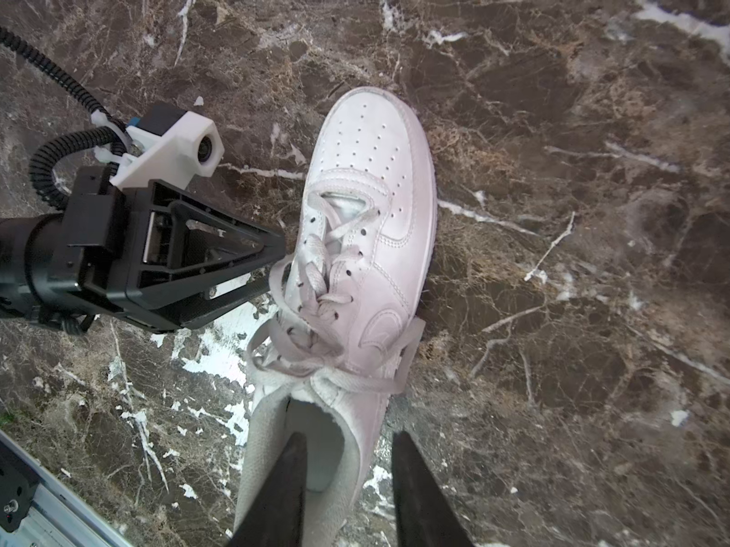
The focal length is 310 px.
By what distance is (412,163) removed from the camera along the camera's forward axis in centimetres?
22.0

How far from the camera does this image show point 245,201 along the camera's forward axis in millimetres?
274

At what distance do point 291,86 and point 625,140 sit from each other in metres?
0.26

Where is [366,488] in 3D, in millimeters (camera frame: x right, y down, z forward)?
(0, 171, 260)

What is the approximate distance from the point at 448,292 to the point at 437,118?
127mm

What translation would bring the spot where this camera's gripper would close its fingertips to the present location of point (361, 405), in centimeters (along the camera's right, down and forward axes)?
(0.4, 1.6, 7.3)

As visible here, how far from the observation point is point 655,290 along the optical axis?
8.68 inches

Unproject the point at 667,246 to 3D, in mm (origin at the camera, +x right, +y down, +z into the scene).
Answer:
(204, -17, 219)

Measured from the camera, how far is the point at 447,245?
0.799ft

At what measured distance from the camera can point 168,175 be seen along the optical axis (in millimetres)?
207

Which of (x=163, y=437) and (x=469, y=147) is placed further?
(x=163, y=437)

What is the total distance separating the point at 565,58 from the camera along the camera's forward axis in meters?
0.23

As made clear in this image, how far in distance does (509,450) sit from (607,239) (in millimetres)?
160

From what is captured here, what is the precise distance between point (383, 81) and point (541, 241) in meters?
0.17

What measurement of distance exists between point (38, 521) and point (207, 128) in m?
0.46

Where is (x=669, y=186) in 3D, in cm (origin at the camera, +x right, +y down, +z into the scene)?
(20.3, -5.5, 21.8)

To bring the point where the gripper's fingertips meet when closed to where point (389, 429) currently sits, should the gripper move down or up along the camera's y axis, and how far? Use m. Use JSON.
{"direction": "down", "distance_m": 0.070}

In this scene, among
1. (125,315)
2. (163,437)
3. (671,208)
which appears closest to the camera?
(125,315)

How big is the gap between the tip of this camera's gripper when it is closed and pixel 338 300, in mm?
100

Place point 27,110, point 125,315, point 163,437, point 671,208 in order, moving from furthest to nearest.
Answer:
1. point 27,110
2. point 163,437
3. point 671,208
4. point 125,315

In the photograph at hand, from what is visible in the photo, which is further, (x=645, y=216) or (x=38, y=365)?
(x=38, y=365)

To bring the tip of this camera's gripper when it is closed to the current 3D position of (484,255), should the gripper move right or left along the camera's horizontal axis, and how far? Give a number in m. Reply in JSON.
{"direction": "right", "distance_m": 0.096}

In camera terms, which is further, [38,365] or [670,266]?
[38,365]

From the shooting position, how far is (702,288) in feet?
0.71

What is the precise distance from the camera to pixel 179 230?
0.17m

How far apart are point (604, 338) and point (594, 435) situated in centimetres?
6.5

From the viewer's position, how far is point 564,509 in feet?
0.77
